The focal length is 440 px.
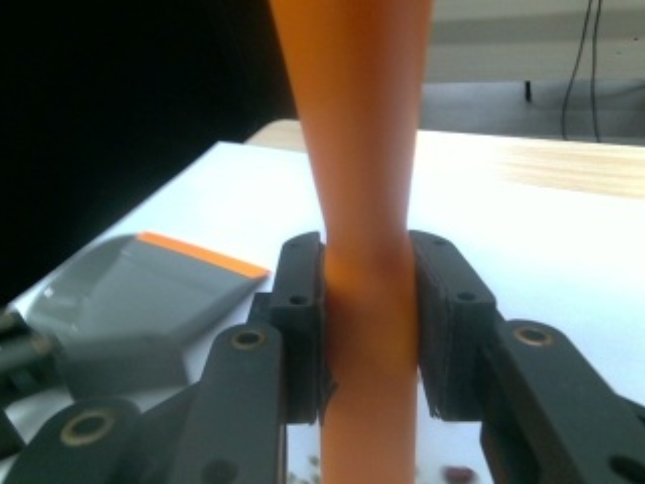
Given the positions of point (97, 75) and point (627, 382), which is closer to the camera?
point (627, 382)

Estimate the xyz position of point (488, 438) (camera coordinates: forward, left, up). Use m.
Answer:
(0.072, -0.028, -0.033)

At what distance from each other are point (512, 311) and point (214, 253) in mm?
249

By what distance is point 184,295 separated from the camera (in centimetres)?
35.7

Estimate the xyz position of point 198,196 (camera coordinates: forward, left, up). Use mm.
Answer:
(483, 136, 50)

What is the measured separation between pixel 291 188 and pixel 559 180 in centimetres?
24.3

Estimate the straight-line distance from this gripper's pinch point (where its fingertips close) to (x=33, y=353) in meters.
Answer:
0.11

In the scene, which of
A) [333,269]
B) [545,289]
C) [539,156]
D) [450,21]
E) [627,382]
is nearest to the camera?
[333,269]

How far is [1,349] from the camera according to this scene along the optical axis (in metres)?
0.14

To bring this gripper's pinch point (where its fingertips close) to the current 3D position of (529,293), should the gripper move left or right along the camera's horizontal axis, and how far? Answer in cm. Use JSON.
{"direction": "right", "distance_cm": 11.9}

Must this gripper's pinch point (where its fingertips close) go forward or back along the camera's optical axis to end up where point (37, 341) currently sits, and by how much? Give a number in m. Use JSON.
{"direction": "forward", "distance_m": 0.030}

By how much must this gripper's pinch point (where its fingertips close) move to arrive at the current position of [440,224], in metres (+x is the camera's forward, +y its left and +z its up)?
(0.228, -0.082, 0.020)

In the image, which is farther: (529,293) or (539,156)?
(539,156)

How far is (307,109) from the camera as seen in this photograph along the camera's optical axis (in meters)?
0.07

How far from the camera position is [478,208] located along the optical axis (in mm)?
341

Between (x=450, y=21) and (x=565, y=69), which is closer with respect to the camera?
(x=565, y=69)

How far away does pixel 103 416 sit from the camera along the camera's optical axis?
0.06m

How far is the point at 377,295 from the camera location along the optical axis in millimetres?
85

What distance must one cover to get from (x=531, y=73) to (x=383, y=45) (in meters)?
1.45

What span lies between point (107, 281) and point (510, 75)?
4.374 ft

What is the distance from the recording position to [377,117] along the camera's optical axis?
0.07 m

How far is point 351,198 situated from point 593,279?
24.9 centimetres

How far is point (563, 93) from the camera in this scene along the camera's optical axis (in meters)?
1.62

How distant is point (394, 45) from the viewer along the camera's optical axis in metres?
0.06

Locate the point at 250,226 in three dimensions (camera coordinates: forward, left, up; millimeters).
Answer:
(412, 67, 14)

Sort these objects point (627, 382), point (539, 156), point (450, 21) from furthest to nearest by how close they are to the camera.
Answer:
point (450, 21) → point (539, 156) → point (627, 382)

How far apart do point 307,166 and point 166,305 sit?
205 millimetres
